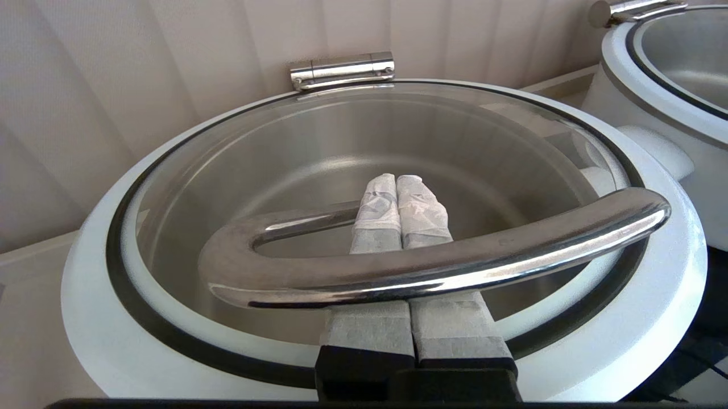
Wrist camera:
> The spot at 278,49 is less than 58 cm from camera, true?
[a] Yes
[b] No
[a] Yes
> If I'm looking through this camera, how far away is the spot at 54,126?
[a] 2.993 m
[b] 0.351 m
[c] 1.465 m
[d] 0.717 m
[b] 0.351 m
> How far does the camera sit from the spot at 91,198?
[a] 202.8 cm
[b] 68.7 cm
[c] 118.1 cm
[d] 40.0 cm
[d] 40.0 cm
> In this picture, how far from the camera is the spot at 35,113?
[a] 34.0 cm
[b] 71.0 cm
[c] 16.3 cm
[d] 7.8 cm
[a] 34.0 cm
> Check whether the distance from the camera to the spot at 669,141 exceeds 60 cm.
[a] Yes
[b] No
[b] No
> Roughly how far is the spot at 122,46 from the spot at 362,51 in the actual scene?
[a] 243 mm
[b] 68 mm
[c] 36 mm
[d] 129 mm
[a] 243 mm
